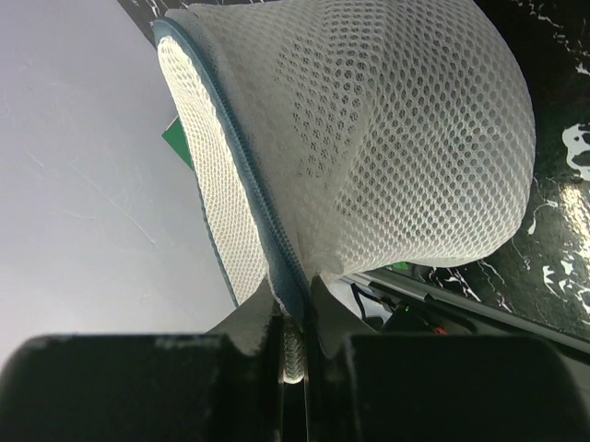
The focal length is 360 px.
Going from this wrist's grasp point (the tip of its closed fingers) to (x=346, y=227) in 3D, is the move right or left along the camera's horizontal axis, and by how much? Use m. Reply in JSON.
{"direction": "right", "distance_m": 0.020}

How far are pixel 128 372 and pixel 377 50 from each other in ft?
0.427

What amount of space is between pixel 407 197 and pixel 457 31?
0.067 m

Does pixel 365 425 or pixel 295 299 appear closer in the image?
pixel 365 425

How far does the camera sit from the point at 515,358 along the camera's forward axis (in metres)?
0.033

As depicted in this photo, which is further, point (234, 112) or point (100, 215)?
point (100, 215)

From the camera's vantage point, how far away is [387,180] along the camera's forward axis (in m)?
0.144

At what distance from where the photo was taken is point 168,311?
0.673 metres

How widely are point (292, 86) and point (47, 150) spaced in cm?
57.8

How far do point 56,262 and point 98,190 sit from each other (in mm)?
135

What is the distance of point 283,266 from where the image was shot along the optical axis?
0.350ft

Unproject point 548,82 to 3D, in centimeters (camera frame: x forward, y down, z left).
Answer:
(17.2, -6.9, -12.0)

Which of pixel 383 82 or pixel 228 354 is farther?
pixel 383 82

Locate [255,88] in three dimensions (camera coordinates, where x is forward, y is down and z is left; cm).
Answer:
(11.8, -4.4, 1.4)

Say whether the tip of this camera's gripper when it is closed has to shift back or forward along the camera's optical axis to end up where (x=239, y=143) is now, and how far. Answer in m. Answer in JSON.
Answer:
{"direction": "back", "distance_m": 0.047}

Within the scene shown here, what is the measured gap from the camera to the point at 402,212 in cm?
15.4

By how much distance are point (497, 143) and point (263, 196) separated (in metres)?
0.105

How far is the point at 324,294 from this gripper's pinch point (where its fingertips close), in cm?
4.2

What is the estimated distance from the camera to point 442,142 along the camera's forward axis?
0.145 meters

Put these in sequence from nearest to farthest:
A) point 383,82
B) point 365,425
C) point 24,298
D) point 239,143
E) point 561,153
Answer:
point 365,425 < point 239,143 < point 383,82 < point 561,153 < point 24,298

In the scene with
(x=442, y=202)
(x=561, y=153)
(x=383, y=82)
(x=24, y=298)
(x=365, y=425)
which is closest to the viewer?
(x=365, y=425)

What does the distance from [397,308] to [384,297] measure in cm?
5.0

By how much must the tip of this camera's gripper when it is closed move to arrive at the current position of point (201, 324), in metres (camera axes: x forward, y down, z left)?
(0.558, 0.176, 0.189)

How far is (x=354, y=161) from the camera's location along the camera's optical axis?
0.438 feet

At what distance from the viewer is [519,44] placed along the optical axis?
0.556ft

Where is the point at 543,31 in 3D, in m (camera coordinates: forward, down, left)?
(0.159, -0.086, -0.109)

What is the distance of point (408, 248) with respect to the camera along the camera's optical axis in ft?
0.546
